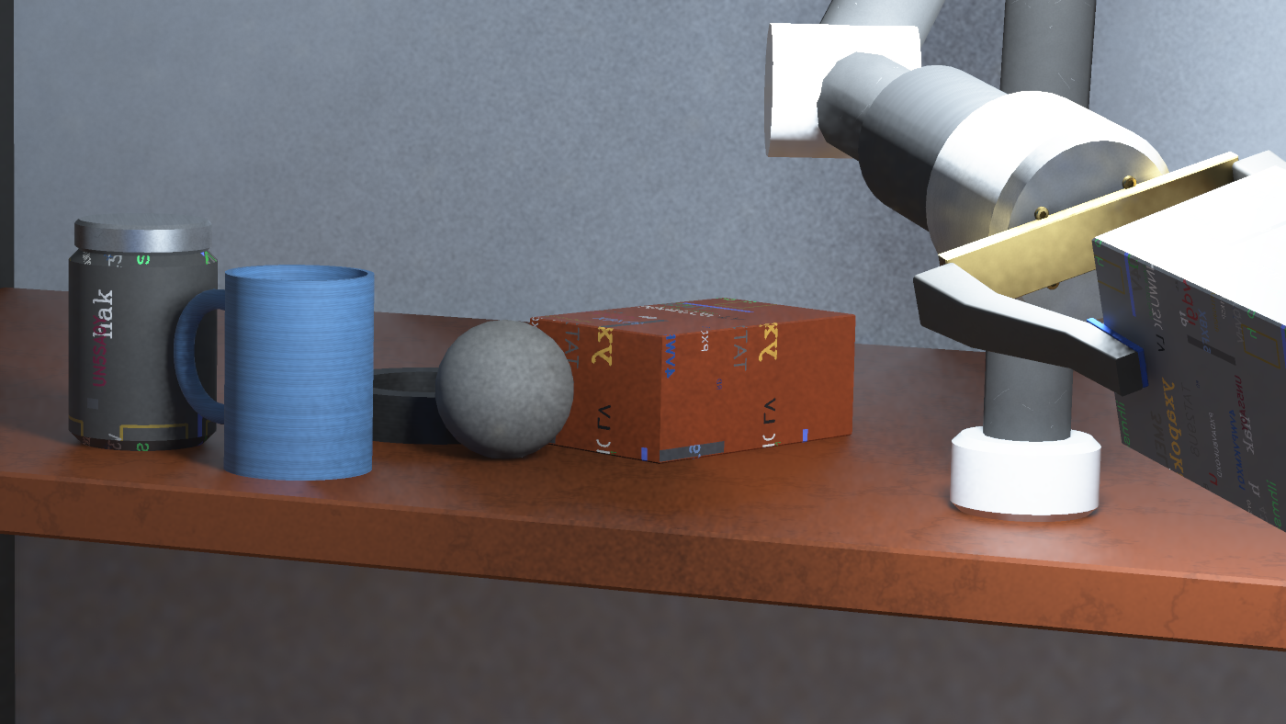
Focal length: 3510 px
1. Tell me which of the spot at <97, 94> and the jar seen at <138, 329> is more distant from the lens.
The spot at <97, 94>
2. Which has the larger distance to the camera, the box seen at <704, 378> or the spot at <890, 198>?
The box seen at <704, 378>
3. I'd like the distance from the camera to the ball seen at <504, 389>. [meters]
Around 1.69 m
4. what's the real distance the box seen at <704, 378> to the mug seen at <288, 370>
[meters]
Around 0.22 m
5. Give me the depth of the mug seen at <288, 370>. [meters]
Around 1.64 m
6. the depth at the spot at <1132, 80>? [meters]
Around 2.14 m
